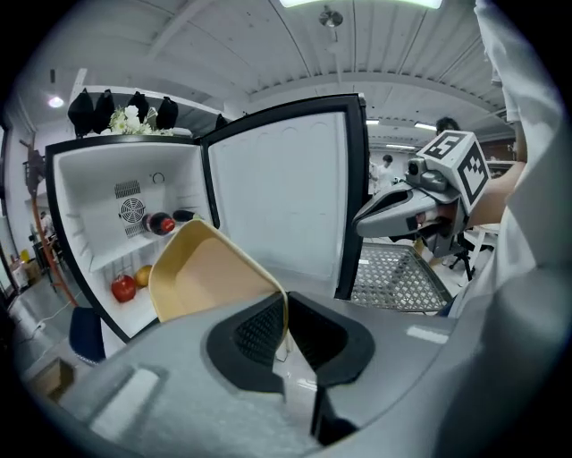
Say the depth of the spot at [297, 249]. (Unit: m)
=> 0.343 m.
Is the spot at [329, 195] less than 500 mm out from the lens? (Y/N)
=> Y.
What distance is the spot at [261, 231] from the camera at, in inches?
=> 14.8 in.
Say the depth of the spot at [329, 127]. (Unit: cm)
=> 20.4 cm.
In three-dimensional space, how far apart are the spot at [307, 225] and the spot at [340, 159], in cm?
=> 15.3 cm.
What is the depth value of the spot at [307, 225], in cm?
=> 30.3 cm.
